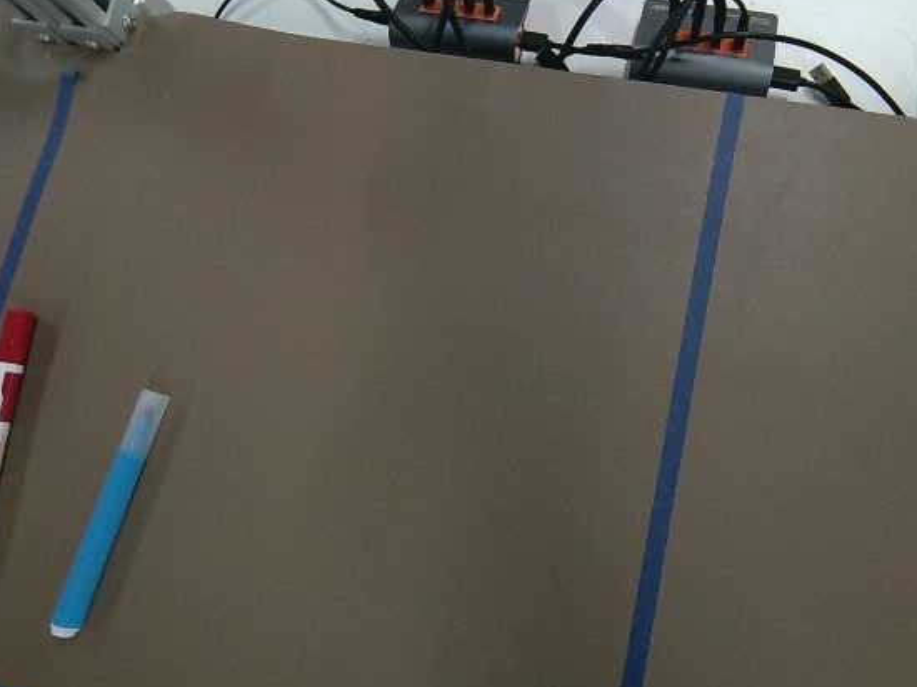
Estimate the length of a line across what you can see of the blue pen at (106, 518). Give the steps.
Physical size: about 13.3 cm
Opposite edges: (61, 637), (156, 393)
Apparent size = sqrt((156 - 61)^2 + (637 - 393)^2) = 262 px
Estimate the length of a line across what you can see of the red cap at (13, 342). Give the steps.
Physical size: about 3.0 cm
Opposite edges: (9, 362), (22, 311)
Apparent size = sqrt((22 - 9)^2 + (362 - 311)^2) = 53 px
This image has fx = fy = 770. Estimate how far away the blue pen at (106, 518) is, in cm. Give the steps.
Depth = focal length * physical size / apparent size = 770 * 13.3 / 262 = 39.1 cm
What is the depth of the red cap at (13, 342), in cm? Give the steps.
Depth = focal length * physical size / apparent size = 770 * 3.0 / 53 = 43.6 cm
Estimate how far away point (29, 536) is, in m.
0.425
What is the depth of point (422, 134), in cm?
45.3
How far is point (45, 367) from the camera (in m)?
0.446
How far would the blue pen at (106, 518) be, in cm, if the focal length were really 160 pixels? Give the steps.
Depth = focal length * physical size / apparent size = 160 * 13.3 / 262 = 8.1 cm
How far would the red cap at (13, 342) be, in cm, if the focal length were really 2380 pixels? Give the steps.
Depth = focal length * physical size / apparent size = 2380 * 3.0 / 53 = 134.7 cm
